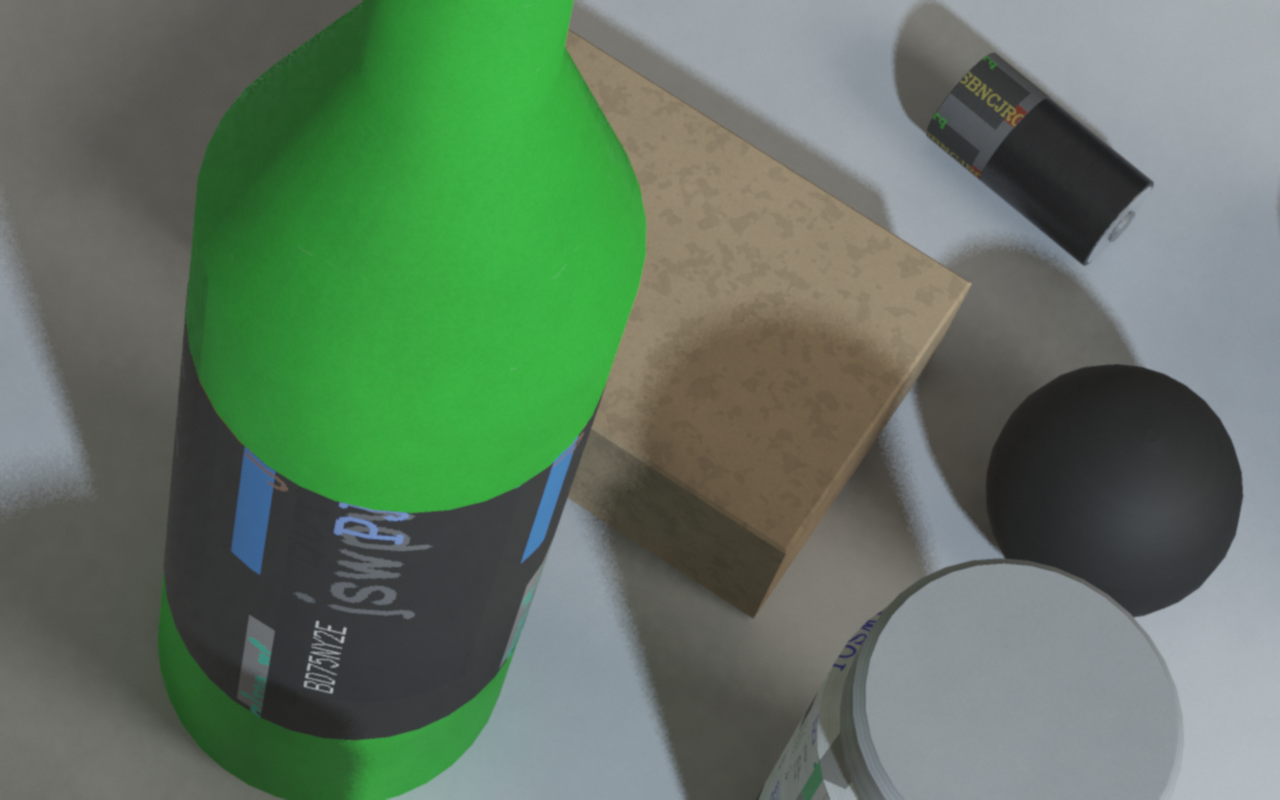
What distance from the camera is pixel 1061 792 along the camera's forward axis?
1.949 feet

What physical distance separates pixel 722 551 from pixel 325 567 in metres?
0.147

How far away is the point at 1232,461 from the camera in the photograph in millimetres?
711

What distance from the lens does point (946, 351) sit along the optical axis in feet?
2.513

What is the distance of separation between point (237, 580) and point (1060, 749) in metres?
0.156

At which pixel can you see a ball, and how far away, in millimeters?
(1117, 484), 696 millimeters

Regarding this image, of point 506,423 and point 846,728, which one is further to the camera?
point 846,728

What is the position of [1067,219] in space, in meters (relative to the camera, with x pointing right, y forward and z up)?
(0.101, 0.766, 0.043)

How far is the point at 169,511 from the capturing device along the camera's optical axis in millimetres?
638

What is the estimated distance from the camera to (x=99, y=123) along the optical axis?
756mm

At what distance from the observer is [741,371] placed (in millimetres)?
712

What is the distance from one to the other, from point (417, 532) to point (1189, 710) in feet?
0.782

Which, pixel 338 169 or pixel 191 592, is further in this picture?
pixel 191 592

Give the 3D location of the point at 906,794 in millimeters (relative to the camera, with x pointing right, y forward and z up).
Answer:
(48, 589, -72)

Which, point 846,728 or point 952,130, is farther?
point 952,130

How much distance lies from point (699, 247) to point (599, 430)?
0.171 ft

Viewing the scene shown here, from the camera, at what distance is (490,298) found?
0.514 metres

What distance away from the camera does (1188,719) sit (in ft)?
2.405
